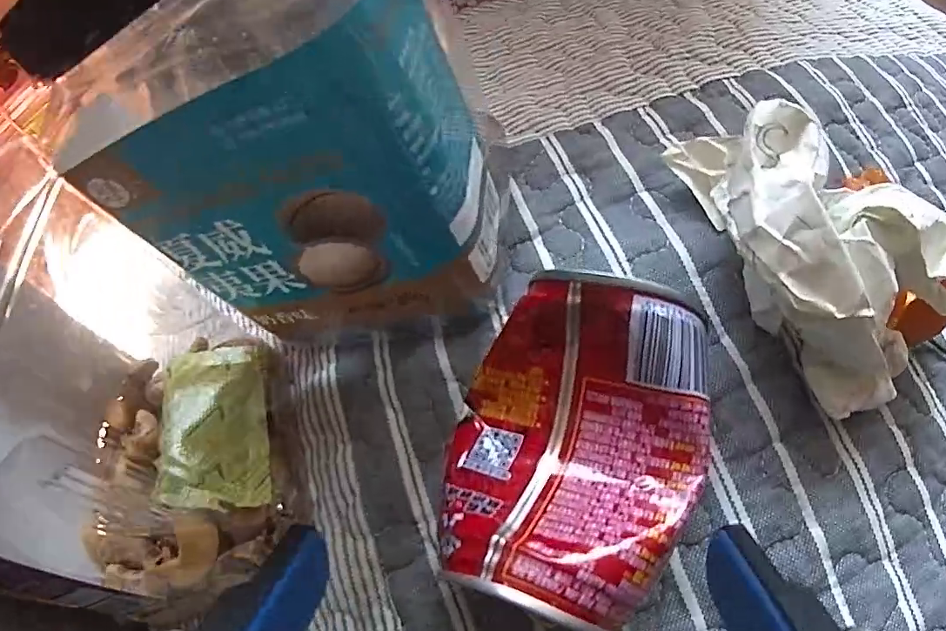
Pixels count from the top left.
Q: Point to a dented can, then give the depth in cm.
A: (x=582, y=452), 11 centimetres
